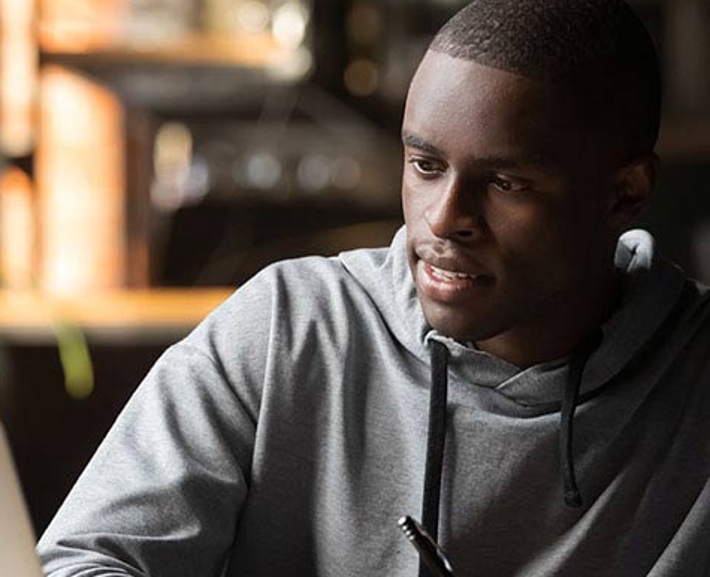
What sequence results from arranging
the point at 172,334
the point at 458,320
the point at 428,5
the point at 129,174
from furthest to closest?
1. the point at 428,5
2. the point at 129,174
3. the point at 172,334
4. the point at 458,320

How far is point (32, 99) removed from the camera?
3.76 meters

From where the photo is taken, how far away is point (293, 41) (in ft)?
12.3

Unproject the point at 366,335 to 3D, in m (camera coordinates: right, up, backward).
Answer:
(0.01, -0.04, -1.50)

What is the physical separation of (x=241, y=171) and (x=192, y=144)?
0.84 ft

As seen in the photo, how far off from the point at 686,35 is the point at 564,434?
412 centimetres

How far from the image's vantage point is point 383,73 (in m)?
4.78

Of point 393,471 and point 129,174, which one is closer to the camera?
point 393,471

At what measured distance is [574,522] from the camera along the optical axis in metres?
1.42

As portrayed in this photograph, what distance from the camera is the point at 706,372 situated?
1.48 metres

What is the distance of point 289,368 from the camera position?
1.46m

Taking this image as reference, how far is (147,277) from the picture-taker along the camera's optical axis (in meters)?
4.34

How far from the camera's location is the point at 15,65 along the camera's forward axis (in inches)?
177

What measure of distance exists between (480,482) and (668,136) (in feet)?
13.3

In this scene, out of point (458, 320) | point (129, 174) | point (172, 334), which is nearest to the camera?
point (458, 320)

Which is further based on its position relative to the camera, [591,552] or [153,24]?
[153,24]

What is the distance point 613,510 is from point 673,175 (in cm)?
427

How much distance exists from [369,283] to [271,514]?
21 centimetres

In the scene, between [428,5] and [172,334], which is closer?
[172,334]

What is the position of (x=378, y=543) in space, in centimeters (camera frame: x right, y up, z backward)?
(2, -20, -142)

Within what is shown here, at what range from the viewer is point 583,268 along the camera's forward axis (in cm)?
143

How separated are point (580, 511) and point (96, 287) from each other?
2.98 meters

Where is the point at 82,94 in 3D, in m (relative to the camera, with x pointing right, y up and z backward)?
(-0.64, 0.45, -4.31)
